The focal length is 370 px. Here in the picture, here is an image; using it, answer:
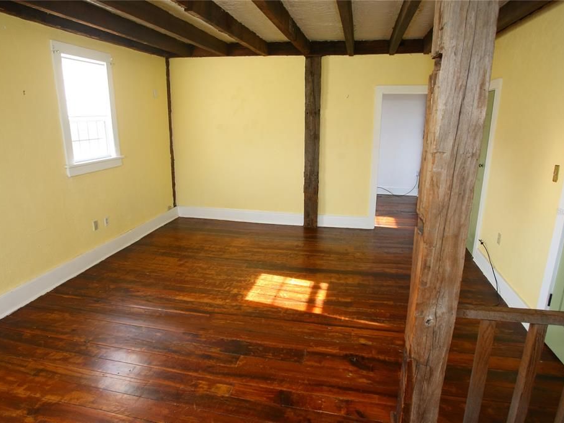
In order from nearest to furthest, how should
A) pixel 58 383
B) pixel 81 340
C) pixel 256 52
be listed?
pixel 58 383, pixel 81 340, pixel 256 52

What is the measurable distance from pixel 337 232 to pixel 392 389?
124 inches

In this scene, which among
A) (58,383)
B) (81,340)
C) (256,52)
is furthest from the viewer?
(256,52)

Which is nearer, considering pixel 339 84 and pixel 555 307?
pixel 555 307

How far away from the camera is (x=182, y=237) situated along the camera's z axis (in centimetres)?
516

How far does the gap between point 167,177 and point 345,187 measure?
275 cm

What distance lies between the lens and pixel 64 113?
366 centimetres

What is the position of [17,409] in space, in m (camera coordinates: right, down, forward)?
(-1.54, 1.15, 2.15)

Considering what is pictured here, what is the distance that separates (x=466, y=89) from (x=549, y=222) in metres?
1.96

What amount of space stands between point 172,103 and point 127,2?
2779 millimetres

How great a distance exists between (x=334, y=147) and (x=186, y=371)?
12.5ft

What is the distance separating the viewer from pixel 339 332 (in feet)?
9.72

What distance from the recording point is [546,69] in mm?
2924

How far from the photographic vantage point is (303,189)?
559cm

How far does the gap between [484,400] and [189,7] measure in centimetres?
334

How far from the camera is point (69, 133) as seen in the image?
3.73 meters

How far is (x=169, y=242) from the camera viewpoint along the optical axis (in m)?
4.93

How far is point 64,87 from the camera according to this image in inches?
143

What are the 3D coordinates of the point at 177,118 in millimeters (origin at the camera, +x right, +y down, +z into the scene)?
(-1622, -1443, 5748)

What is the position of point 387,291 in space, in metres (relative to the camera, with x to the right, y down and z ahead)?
(1.01, 0.77, 3.63)

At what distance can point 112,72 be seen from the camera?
434 centimetres

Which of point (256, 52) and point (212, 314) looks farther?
point (256, 52)

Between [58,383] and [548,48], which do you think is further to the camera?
[548,48]
